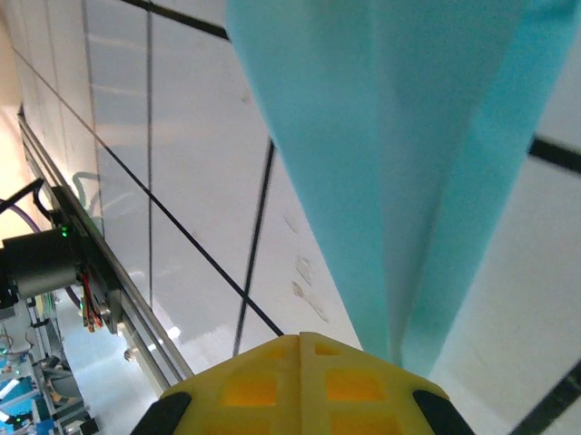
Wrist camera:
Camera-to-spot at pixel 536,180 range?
6.8 centimeters
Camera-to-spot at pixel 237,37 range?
12.3 centimeters
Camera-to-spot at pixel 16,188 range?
59.8 centimeters
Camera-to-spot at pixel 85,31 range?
23.7 centimeters
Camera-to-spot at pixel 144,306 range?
27.6 centimeters
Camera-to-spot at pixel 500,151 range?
7.1 centimeters
